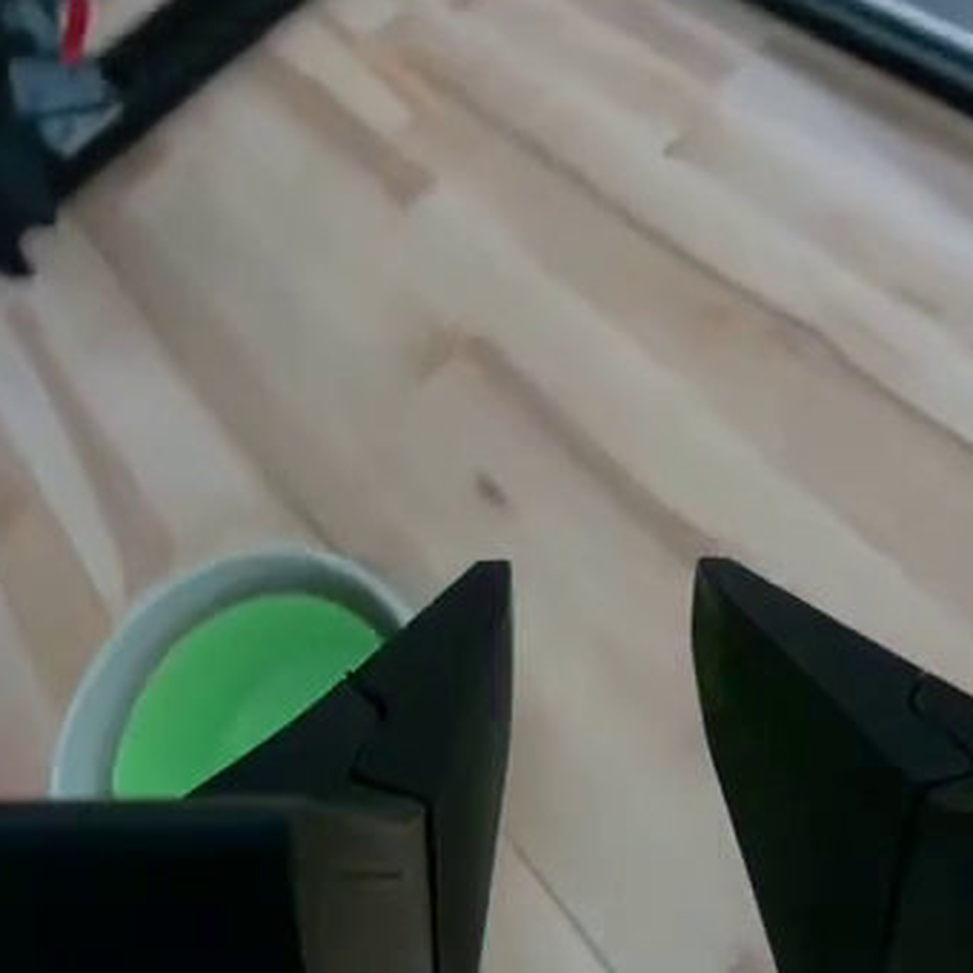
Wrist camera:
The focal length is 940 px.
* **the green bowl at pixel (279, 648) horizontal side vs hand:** left
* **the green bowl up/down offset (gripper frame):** down 142 millimetres
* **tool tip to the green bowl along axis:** 218 millimetres
